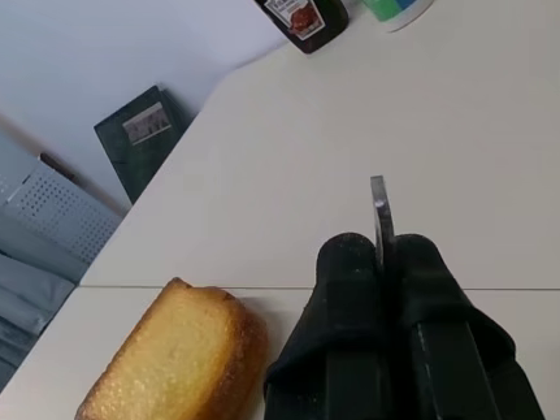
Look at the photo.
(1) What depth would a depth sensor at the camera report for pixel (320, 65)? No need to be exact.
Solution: 0.55 meters
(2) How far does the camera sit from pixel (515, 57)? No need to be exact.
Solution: 0.31 meters
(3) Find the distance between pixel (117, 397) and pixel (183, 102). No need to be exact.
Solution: 0.71 meters
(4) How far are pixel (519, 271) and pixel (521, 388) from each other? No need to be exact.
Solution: 0.16 meters
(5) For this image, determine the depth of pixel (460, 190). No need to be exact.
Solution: 0.27 meters
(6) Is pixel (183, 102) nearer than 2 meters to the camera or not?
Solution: yes
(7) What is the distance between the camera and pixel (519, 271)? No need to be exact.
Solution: 0.21 meters
